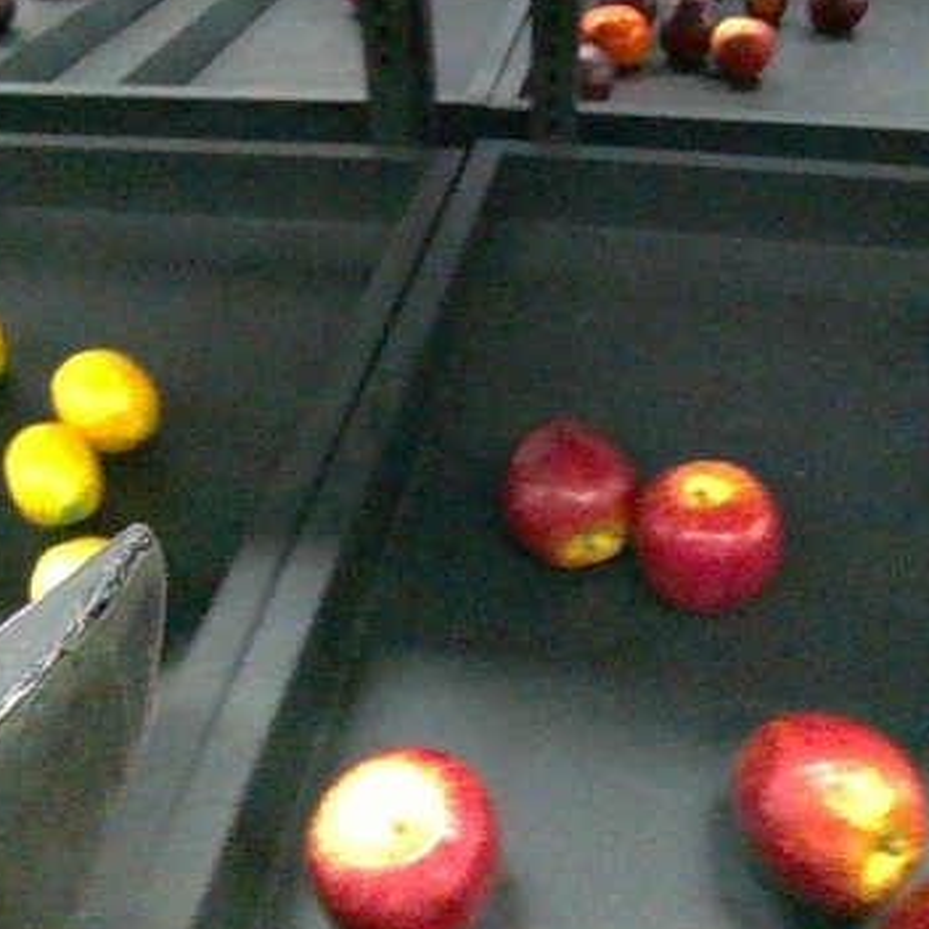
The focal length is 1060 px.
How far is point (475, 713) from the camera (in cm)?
55.4
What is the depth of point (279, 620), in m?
0.510
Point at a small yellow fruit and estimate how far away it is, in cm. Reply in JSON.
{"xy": [104, 395], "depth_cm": 71.1}
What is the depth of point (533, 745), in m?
0.537
